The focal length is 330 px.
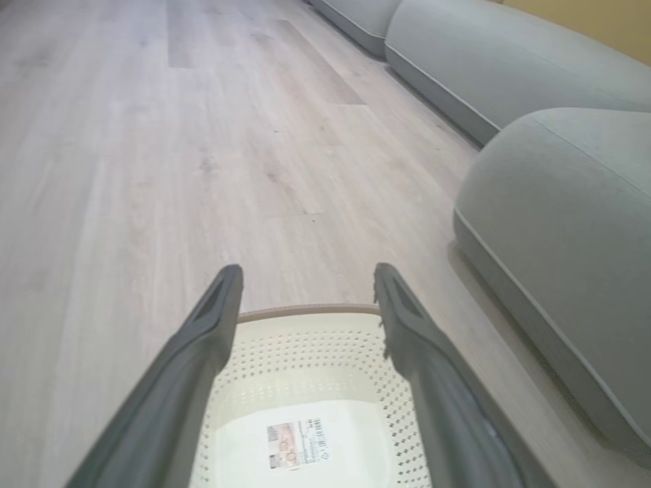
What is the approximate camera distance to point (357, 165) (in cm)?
101.8

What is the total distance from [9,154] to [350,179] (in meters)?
0.880

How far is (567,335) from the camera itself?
0.523m

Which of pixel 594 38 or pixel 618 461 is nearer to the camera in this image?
pixel 618 461

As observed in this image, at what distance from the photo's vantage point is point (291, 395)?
507 mm

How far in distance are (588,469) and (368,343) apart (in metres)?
0.405

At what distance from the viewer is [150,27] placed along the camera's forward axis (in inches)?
63.12

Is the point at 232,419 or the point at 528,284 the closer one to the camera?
the point at 232,419

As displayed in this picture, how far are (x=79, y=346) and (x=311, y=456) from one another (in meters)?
0.396

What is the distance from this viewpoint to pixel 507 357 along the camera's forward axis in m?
0.629

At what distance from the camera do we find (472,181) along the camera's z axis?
0.677 metres

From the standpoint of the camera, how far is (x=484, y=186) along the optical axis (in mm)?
645

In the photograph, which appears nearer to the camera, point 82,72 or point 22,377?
point 22,377

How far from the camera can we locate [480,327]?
0.667m

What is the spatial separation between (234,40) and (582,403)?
194.2 centimetres

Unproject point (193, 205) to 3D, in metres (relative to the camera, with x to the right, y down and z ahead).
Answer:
(-0.312, -0.091, 0.771)

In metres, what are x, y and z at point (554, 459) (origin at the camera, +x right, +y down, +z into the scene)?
(0.357, 0.337, 0.516)

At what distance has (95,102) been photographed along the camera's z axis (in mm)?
1011

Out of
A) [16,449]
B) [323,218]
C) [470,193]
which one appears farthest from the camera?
[323,218]

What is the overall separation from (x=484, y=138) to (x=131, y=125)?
3.810 feet

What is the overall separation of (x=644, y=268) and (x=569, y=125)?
261mm

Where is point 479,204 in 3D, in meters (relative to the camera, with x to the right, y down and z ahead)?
(0.305, -0.079, 0.660)

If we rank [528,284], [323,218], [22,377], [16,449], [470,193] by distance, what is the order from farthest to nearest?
[323,218] > [470,193] > [528,284] > [22,377] > [16,449]
